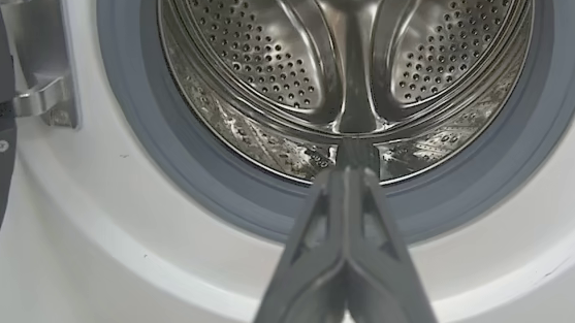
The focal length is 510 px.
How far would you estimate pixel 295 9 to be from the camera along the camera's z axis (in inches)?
28.08

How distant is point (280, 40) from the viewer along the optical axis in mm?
745

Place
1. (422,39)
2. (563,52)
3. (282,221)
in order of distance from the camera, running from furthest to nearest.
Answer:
1. (422,39)
2. (282,221)
3. (563,52)

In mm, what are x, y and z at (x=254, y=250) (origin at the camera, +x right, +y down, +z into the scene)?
(-28, 77, 446)

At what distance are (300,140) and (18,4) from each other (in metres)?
0.48

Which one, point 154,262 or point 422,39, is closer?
point 154,262

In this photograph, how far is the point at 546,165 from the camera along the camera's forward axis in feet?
1.21

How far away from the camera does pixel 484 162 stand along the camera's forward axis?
0.39 meters

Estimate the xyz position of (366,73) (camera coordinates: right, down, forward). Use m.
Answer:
(0.116, -0.128, 0.741)

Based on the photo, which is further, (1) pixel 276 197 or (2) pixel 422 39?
(2) pixel 422 39

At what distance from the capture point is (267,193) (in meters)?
0.46

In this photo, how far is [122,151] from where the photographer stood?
413mm

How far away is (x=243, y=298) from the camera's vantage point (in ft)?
1.55

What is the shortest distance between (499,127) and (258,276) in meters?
0.24

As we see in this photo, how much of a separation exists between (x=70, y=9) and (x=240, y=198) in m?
0.18

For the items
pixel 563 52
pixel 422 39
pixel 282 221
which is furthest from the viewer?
pixel 422 39

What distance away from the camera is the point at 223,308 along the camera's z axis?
0.46 m

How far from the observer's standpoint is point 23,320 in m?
0.50

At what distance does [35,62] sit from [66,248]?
0.15m

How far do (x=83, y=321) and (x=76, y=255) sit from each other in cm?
8.0

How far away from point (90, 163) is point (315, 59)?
0.41m

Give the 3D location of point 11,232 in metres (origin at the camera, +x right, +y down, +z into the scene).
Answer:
(-0.222, 0.058, 0.443)

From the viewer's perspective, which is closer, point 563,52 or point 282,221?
point 563,52
